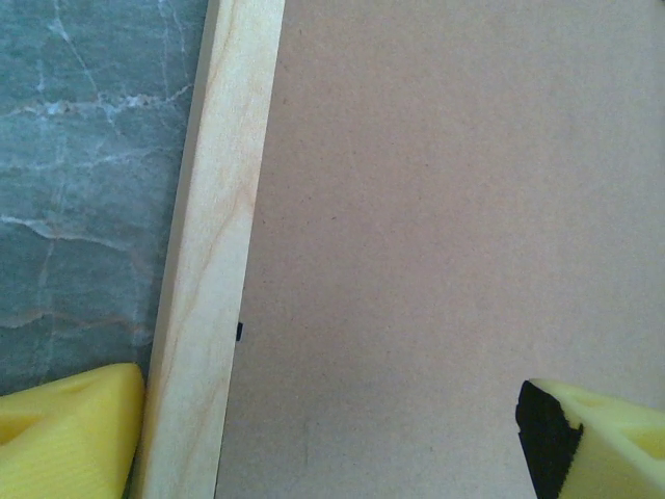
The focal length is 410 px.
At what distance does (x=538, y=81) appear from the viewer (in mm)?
169

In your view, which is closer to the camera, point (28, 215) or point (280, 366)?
point (28, 215)

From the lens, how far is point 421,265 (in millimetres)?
137

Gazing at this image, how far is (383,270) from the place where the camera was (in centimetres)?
12.9

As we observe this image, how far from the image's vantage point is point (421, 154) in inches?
5.37

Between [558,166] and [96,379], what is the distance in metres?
0.18

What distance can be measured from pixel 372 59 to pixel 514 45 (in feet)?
0.24

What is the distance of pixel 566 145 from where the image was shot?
178 millimetres

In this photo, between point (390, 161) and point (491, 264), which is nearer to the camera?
point (390, 161)

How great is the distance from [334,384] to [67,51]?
10.6 centimetres

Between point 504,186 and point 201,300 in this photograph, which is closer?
point 201,300

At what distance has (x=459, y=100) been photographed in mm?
146

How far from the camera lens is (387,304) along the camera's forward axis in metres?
0.13

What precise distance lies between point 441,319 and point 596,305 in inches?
3.93

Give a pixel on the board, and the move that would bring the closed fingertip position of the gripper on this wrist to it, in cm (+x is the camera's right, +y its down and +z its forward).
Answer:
(458,208), offset (4.5, -5.0, 5.1)

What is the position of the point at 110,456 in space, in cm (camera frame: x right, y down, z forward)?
(-4.2, 4.0, 7.9)

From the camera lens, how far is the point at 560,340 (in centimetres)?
17.7

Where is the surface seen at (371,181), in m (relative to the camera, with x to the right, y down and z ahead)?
(0.014, -0.021, 0.126)
